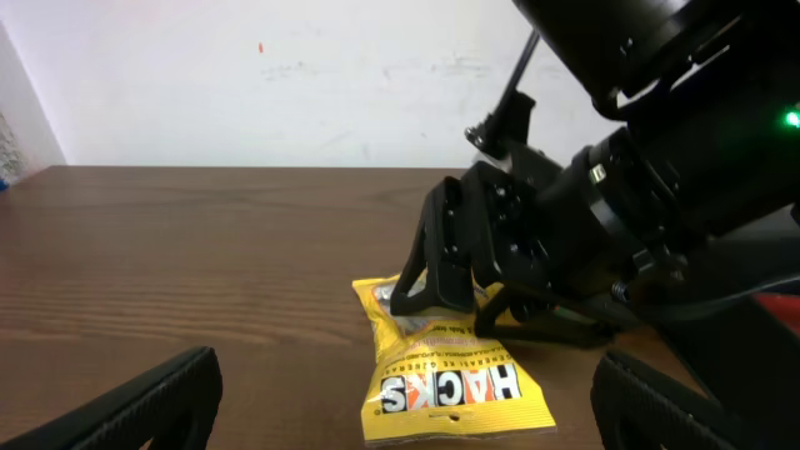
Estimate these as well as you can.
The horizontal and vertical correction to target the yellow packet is 0.03 m right and 0.12 m down.
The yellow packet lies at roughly 0.24 m from the camera.
